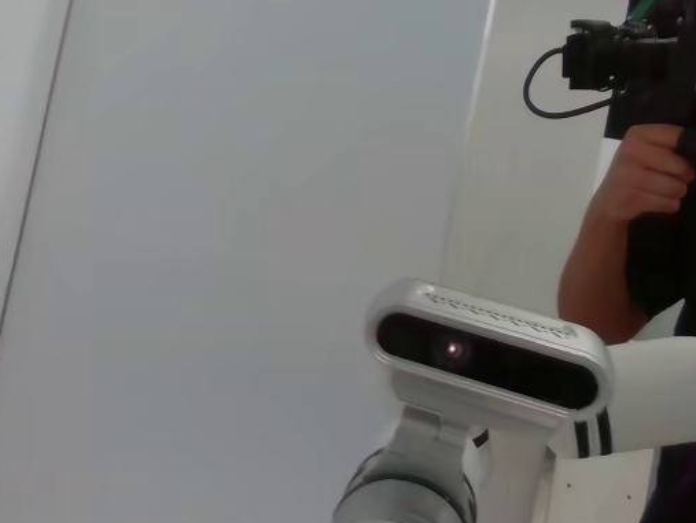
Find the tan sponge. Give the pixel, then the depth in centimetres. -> tan sponge not visible
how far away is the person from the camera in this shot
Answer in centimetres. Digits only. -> 69.8
